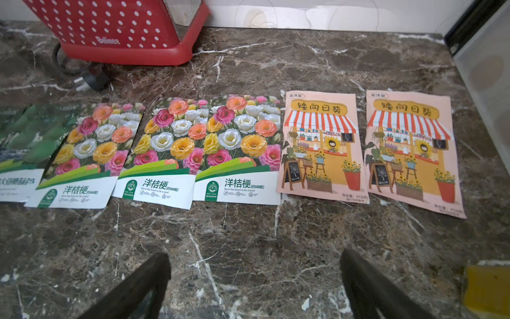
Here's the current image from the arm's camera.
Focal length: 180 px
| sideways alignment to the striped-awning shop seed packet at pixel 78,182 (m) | left: 0.255 |
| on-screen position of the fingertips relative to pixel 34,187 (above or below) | below |
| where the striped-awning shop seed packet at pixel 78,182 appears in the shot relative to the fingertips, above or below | above |
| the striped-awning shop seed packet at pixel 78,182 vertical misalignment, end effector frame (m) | down: 0.056 |
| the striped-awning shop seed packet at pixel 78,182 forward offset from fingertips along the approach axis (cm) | 15.1 |
